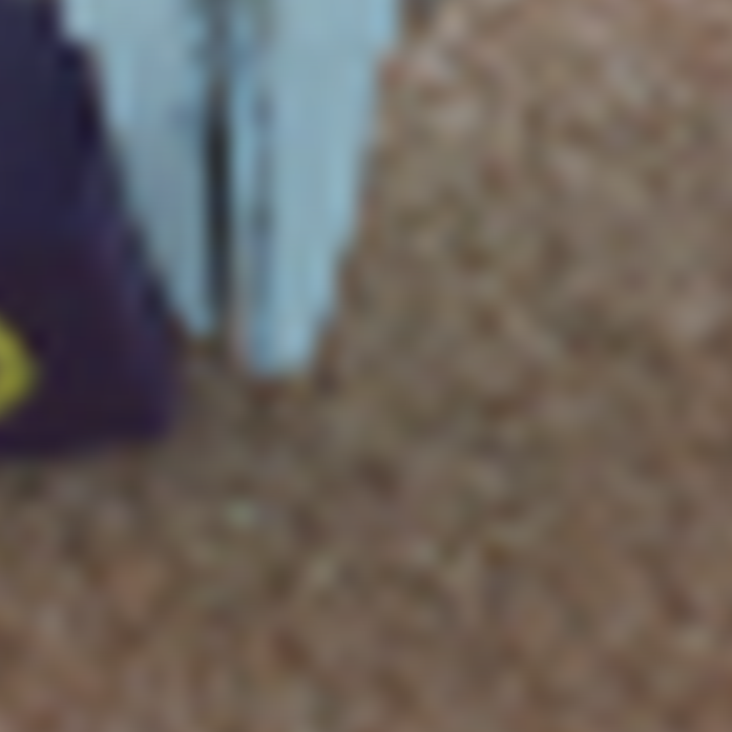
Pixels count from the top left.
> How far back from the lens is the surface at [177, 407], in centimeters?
18.8 cm
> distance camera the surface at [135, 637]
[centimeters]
18.1 cm
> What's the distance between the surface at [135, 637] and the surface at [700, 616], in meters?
0.047 m
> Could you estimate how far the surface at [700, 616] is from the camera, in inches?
7.3 in
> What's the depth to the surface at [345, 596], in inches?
7.2 in
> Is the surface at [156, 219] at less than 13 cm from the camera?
No
